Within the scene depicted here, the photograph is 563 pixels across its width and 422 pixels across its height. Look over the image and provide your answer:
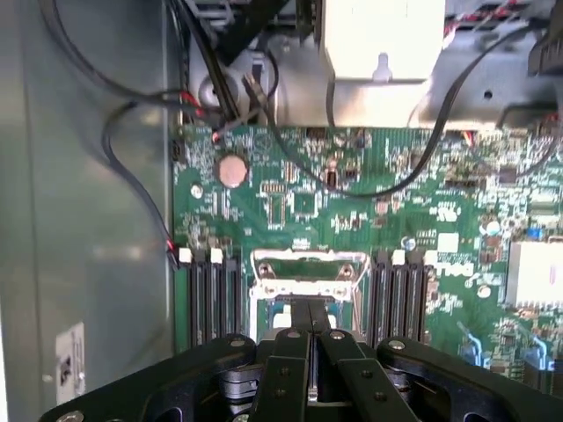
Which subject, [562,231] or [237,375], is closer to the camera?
[237,375]

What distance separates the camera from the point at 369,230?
234mm

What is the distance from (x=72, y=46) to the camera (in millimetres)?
116

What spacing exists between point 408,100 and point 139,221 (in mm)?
191

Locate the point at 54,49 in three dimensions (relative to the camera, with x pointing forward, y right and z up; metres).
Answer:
(0.126, -0.083, 0.061)

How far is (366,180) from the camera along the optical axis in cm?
23.0

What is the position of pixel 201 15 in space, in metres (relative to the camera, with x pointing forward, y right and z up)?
(0.208, -0.049, 0.121)

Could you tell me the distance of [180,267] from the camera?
0.783 ft

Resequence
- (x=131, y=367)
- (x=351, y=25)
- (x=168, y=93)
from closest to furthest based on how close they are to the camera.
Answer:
(x=351, y=25), (x=131, y=367), (x=168, y=93)

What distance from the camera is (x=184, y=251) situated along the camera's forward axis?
0.732 feet

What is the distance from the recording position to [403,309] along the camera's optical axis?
9.23 inches

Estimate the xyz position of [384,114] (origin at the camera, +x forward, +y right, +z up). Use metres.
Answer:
(0.237, 0.071, 0.069)

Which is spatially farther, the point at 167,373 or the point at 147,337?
the point at 147,337

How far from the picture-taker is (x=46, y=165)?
123 mm

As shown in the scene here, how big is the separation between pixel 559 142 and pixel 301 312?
211 mm

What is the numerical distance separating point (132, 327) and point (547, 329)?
10.60 inches

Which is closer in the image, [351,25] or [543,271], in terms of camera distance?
[351,25]

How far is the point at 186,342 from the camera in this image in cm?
24.6

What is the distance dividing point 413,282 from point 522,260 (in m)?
0.07

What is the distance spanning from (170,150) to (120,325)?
0.11m

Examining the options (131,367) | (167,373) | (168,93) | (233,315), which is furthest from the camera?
(233,315)

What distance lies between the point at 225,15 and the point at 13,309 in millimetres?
189

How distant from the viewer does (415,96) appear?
0.776 feet
